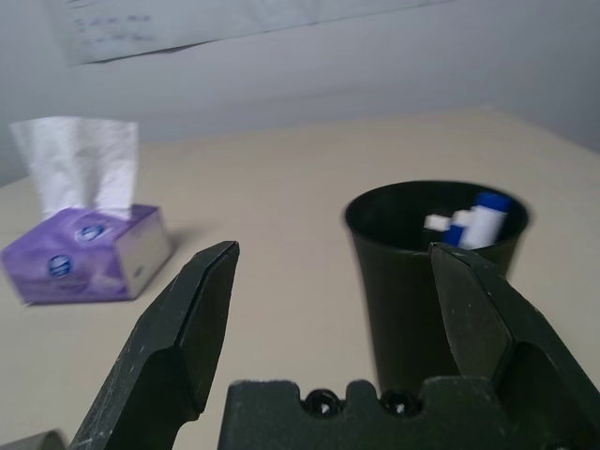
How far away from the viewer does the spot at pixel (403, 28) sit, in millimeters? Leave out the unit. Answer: 1237
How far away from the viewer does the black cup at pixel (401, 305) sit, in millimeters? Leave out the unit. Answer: 165
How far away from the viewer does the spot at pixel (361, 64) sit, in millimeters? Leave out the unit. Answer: 1302
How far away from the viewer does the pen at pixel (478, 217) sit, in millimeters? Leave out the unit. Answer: 185
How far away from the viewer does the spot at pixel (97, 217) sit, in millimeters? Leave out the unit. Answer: 357
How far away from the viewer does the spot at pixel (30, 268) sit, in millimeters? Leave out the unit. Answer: 344
